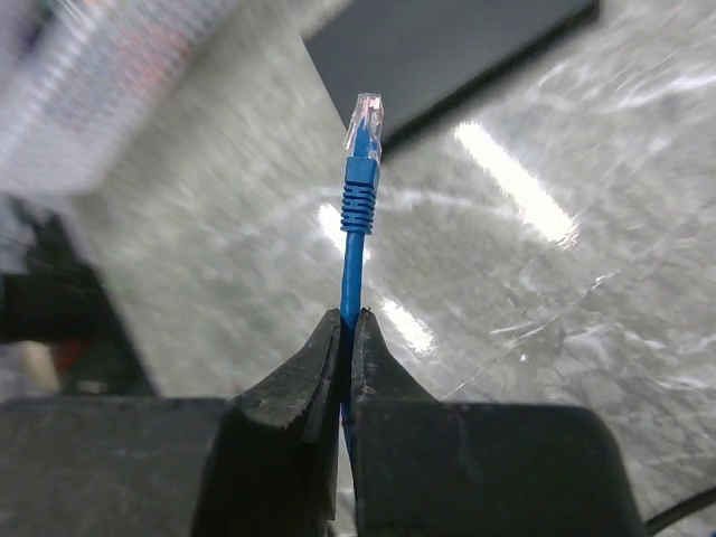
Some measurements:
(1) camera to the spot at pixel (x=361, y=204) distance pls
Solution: 133mm.
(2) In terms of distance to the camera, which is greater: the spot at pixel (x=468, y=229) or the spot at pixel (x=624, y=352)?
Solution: The spot at pixel (x=468, y=229).
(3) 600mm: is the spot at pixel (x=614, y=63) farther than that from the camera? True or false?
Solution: False.
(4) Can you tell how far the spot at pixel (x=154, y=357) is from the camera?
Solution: 373mm.
